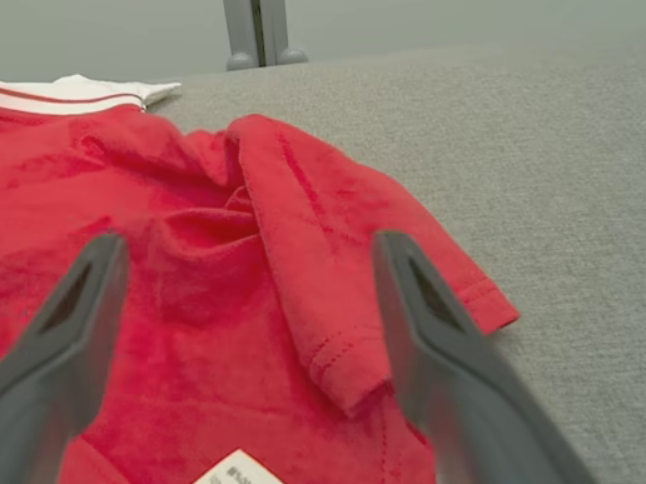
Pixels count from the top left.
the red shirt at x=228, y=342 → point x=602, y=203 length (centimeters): 18
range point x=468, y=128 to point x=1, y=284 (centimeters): 25
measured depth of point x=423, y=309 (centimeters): 9
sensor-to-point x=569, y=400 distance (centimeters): 22
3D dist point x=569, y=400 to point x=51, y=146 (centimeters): 28
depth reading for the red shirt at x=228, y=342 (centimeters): 21
